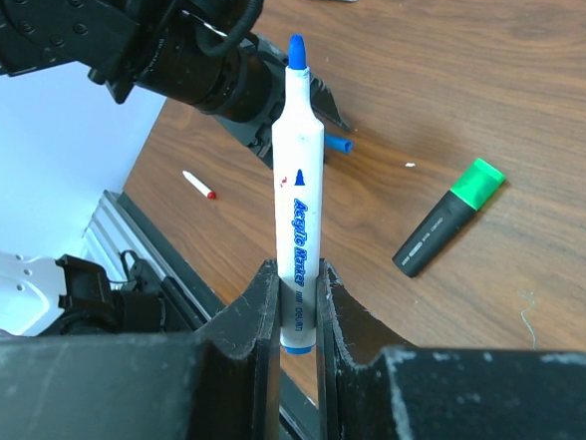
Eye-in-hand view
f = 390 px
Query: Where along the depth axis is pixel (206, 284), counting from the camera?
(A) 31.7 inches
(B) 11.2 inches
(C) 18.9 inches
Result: C
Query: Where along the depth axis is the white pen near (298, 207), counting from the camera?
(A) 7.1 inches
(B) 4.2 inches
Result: B
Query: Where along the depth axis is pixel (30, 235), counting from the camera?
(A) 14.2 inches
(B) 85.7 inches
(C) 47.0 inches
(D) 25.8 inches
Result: D
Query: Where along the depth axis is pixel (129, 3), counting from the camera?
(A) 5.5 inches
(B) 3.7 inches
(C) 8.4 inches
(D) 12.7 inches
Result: C
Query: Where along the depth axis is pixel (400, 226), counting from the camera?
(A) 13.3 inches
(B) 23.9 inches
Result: A
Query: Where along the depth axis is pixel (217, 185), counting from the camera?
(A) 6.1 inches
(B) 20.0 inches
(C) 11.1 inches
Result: B
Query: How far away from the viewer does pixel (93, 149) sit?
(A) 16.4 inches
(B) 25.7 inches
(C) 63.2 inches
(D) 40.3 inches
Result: B
